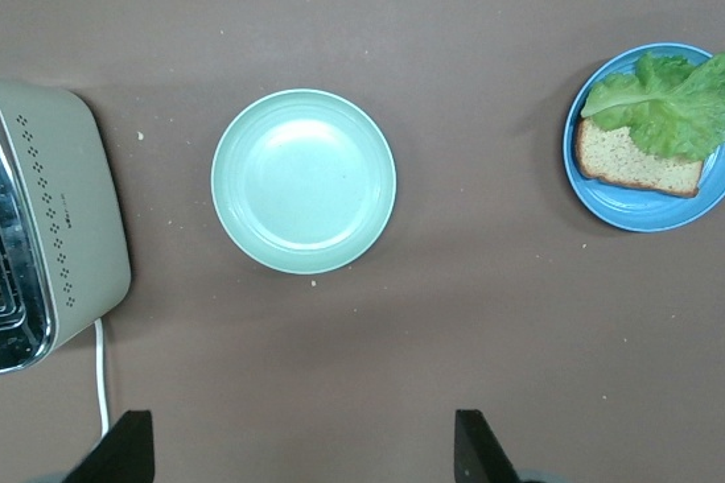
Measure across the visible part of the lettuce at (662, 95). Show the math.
Actual size ≈ 10.2 cm
Endpoints: (662, 57), (662, 156)
Apparent size = 156 - 57 = 99 px
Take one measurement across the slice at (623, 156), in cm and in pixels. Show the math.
Actual size ≈ 14.0 cm
Endpoints: (575, 146), (700, 173)
Apparent size = √((700 - 575)² + (173 - 146)²) = 128 px
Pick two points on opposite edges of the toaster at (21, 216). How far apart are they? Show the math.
Actual size ≈ 24.6 cm
Endpoints: (21, 82), (21, 368)
Apparent size = 368 - 82 = 286 px
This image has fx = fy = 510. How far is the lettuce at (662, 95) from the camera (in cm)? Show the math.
Depth = focal length × actual size / apparent size = 510 × 10.2 / 99 = 52.5 cm
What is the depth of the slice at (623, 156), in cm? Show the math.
Depth = focal length × actual size / apparent size = 510 × 14.0 / 128 = 55.8 cm
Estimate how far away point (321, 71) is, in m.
0.549
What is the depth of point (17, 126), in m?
0.409
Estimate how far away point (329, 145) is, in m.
0.555
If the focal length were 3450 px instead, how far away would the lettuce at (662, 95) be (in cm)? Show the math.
Depth = focal length × actual size / apparent size = 3450 × 10.2 / 99 = 355.5 cm
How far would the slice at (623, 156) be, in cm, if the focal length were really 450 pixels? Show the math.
Depth = focal length × actual size / apparent size = 450 × 14.0 / 128 = 49.2 cm
